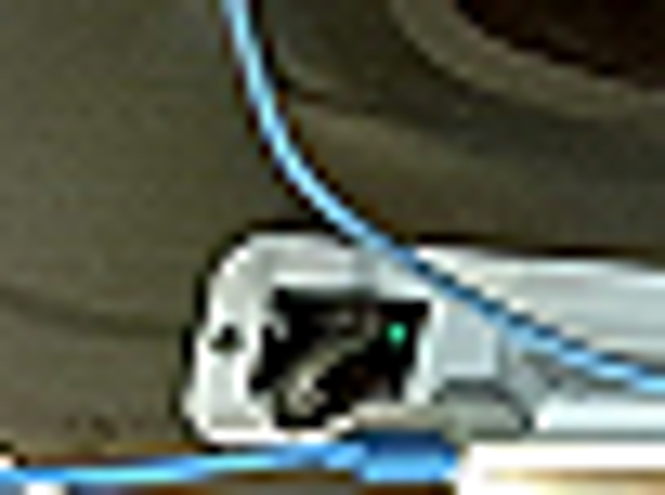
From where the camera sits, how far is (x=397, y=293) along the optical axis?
277 mm

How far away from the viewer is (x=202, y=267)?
262 mm

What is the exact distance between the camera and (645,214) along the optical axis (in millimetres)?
289

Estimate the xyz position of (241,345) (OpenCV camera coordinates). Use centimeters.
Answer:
(-1.9, 2.2, 27.0)

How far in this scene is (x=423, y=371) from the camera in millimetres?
287

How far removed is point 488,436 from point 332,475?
0.04 metres

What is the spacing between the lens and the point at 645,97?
0.25 m

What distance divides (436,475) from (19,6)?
5.14 inches

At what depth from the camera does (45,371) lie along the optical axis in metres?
0.26

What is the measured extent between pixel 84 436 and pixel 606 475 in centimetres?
11.9

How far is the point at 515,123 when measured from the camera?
0.862 ft

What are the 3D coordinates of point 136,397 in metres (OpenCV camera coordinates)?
(-0.041, 0.033, 0.269)

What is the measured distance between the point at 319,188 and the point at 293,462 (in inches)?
2.52

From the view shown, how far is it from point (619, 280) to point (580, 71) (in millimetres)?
75

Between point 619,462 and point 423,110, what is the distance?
0.10 m

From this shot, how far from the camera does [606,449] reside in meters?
0.28

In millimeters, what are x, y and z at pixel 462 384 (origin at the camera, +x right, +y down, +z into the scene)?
(33, 34, 291)

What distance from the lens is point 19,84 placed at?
0.24 meters
